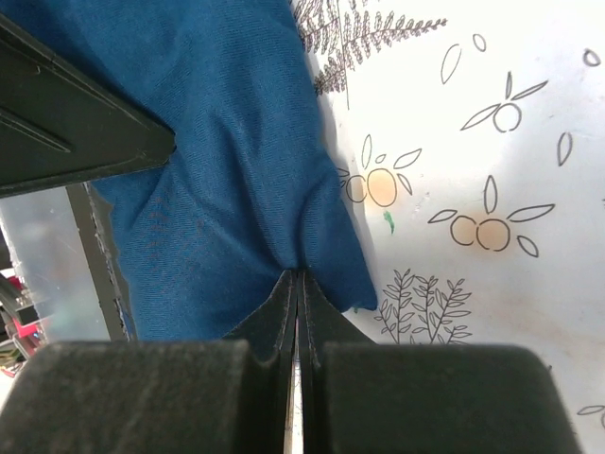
Can you tell if the spot at pixel (571, 58) is closer to the camera than the spot at pixel (444, 219)? Answer yes or no.
Yes.
How far does the spot at pixel (165, 50) lie from the point of view of this shot in cm? Number only.
12.5
Camera-to-spot at pixel (203, 85) range in cm? Number only.
12.1
Camera-to-spot at pixel (193, 118) range in cm? Number only.
12.4
Find the depth of the spot at pixel (175, 204). Answer in cm. Number only.
13.1
Looking at this photo, what's the depth of the spot at pixel (312, 172) in cm? Number only.
12.0
